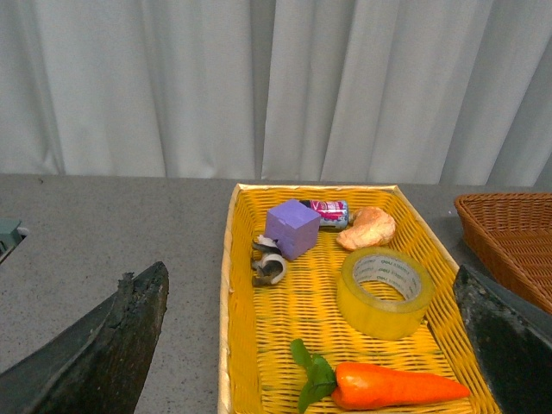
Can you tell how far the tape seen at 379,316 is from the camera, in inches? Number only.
15.1
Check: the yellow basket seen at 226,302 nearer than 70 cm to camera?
yes
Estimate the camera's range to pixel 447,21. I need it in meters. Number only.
0.580
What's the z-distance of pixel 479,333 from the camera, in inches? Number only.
3.5
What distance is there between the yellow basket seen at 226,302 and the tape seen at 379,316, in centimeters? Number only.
17.1
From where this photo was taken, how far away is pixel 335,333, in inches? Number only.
16.0
